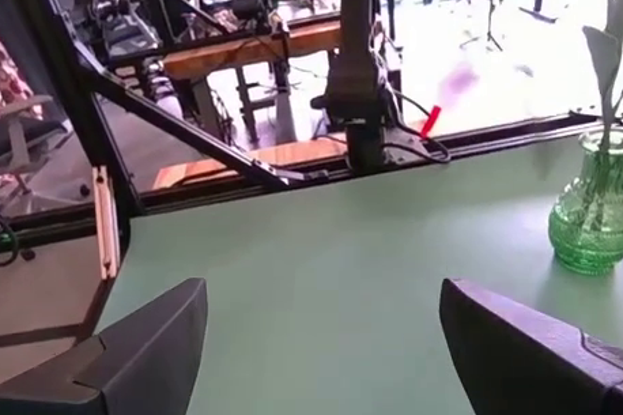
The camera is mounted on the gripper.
The green vase — how far ahead of the fingertips along the approach axis?
Answer: approx. 11 in
Quick one: lateral offset from the jaws to the green vase?
Answer: 10 in to the right
